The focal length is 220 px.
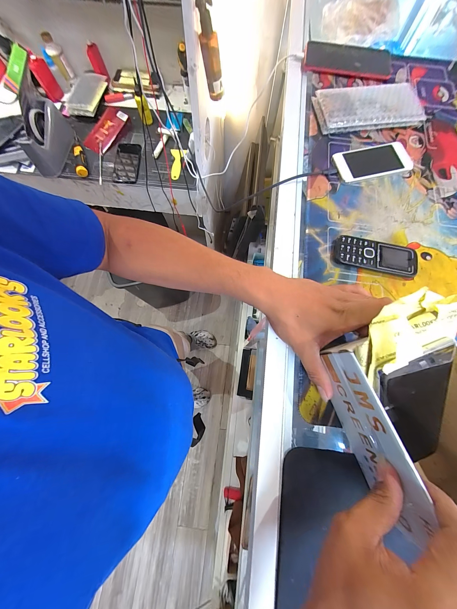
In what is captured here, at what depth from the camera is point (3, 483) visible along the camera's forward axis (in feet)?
0.37

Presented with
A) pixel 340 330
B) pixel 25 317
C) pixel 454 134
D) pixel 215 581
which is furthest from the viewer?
pixel 215 581

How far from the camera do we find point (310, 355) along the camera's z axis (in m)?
0.25

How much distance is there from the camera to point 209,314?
1375 millimetres

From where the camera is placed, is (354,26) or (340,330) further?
(354,26)

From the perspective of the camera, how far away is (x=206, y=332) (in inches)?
51.53

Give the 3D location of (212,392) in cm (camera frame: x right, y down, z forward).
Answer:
(-9.2, 50.1, 124.3)

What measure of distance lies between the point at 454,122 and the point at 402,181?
0.19 metres

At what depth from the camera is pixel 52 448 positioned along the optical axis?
0.445 ft

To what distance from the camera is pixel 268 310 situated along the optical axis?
25.9 cm

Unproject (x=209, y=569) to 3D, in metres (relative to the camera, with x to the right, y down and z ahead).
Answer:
(-0.085, 1.164, 0.961)

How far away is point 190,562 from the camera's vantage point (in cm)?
100.4

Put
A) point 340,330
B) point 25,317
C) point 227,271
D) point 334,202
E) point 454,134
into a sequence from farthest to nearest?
1. point 454,134
2. point 334,202
3. point 227,271
4. point 340,330
5. point 25,317

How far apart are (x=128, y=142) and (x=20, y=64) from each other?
10.85 inches

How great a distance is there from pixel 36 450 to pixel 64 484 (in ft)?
0.10

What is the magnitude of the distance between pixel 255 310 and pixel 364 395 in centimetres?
80.6

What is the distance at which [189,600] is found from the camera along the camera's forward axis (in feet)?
3.06

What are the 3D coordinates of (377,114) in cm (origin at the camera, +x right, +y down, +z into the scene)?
(25.2, -32.2, 37.1)

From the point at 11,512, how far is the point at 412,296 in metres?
0.27

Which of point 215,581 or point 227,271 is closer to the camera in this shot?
point 227,271

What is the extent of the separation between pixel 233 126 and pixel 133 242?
972 millimetres

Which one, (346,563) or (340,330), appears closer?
(346,563)

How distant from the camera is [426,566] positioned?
0.434ft
